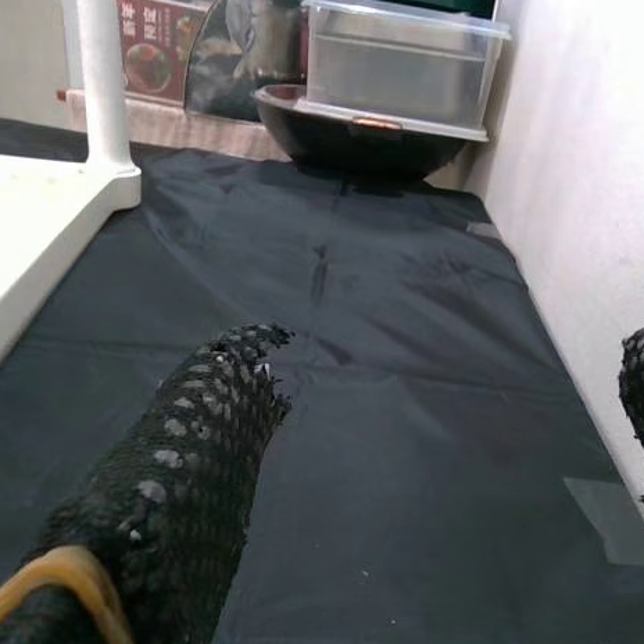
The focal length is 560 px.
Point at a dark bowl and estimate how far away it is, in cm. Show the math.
Position in the image: (356, 147)
Opposite edges: (258, 110), (436, 170)
Apparent size = sqrt((436 - 258)**2 + (170 - 110)**2) = 188 px
Real size ~ 29.2 cm
Depth = focal length * real size / apparent size = 560 * 29.2 / 188 = 87.0 cm
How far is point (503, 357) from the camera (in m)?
0.417
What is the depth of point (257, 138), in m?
1.127
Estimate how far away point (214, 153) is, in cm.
83.6
